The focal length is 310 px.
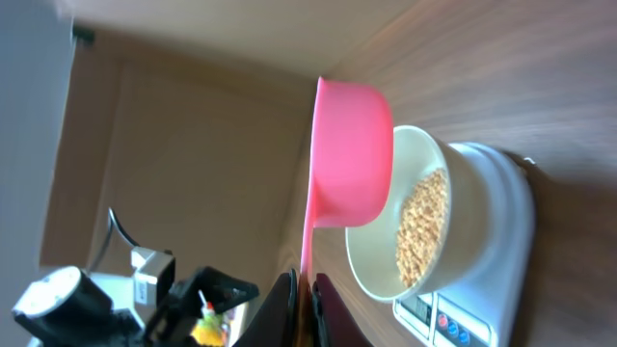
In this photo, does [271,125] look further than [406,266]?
Yes

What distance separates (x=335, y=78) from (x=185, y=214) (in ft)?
2.099

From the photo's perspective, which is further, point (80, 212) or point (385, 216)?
point (80, 212)

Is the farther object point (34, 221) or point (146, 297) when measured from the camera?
point (34, 221)

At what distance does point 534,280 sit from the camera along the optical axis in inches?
10.06

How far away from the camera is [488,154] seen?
29.1cm

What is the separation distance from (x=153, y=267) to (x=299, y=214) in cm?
63.6

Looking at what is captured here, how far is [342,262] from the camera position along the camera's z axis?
0.600m

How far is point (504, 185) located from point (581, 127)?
2.76 inches

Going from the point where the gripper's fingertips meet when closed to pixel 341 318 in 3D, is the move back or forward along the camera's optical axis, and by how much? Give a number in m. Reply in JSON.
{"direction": "back", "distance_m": 0.029}

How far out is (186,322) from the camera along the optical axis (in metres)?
0.369

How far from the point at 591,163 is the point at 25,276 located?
52.68 inches

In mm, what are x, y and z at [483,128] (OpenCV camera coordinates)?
(195, -48, 339)

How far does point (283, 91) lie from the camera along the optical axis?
106.9cm

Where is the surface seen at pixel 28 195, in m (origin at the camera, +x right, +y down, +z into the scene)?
(-0.848, 0.068, 0.948)

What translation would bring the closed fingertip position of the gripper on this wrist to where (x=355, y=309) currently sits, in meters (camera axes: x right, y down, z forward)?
(0.084, 0.195, 0.427)

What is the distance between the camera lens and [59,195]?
0.950m

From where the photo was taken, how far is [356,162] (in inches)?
4.36

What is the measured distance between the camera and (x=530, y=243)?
0.855ft

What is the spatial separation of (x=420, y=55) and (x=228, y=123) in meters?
0.700

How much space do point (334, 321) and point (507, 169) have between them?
276 millimetres

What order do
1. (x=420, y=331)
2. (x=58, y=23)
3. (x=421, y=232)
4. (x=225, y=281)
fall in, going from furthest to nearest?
(x=58, y=23), (x=225, y=281), (x=420, y=331), (x=421, y=232)

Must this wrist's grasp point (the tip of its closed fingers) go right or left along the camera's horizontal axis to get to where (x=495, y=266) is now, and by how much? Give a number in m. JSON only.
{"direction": "right", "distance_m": 0.163}

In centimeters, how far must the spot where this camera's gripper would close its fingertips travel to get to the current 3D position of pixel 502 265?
24.0

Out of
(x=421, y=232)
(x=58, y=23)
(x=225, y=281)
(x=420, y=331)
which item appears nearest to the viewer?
(x=421, y=232)

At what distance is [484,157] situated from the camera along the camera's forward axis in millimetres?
287

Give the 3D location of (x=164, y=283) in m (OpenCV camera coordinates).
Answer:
(-0.154, 0.121, 0.339)
